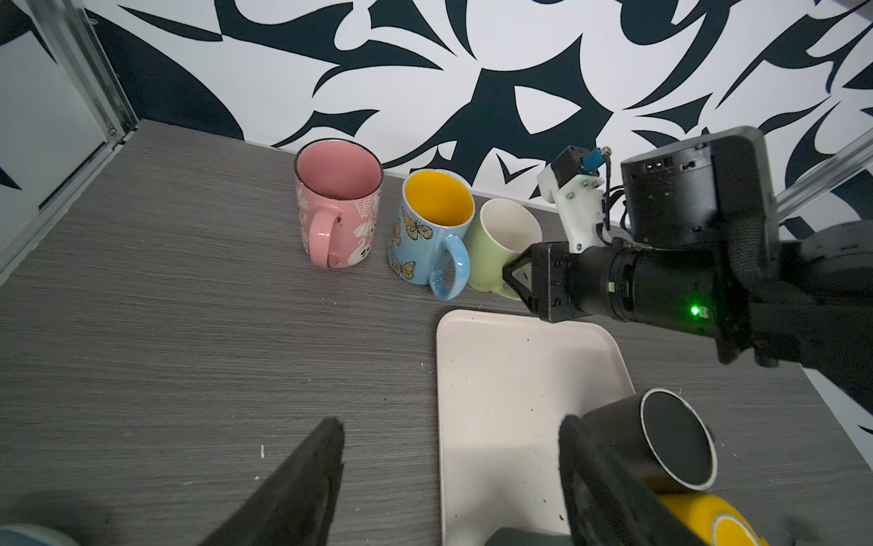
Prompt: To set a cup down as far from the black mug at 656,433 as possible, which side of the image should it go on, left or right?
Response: left

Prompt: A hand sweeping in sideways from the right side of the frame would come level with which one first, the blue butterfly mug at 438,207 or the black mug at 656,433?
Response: the black mug

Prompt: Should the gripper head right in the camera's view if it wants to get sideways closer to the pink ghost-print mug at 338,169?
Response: no

